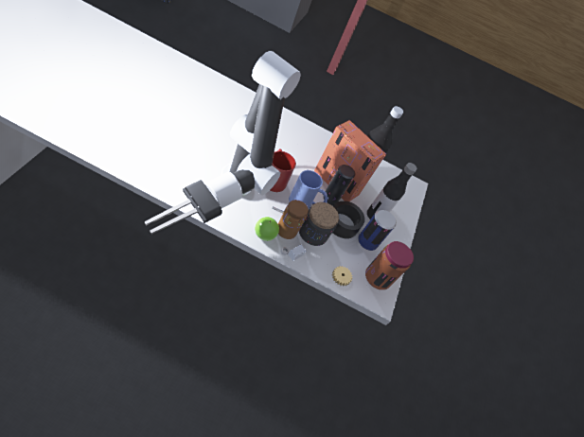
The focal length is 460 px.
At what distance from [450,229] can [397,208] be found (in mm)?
1303

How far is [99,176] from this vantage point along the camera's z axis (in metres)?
2.157

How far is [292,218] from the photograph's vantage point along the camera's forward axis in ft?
3.985

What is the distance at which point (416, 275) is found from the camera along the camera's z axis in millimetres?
2385

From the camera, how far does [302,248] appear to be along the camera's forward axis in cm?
125.6

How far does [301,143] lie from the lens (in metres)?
1.536

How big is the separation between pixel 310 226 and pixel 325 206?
7.0 cm

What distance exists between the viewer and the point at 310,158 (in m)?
1.508

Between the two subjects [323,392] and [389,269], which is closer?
[389,269]

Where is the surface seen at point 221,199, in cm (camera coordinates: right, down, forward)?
(-16.8, -4.6, 110.3)

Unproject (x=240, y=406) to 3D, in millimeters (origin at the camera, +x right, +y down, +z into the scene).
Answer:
(-193, 711, 1753)

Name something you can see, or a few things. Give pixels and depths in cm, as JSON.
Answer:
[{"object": "bottle", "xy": [392, 191], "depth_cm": 132.1}, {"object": "box", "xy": [351, 155], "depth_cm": 133.6}, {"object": "jar", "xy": [292, 218], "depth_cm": 121.5}, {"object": "mug", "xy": [305, 191], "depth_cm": 130.0}]

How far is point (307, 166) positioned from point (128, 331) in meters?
0.959

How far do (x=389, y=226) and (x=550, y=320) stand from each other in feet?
5.718

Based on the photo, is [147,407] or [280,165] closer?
[280,165]

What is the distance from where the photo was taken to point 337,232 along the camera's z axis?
4.393ft

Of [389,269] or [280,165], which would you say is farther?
[280,165]

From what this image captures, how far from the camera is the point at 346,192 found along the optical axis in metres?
1.417
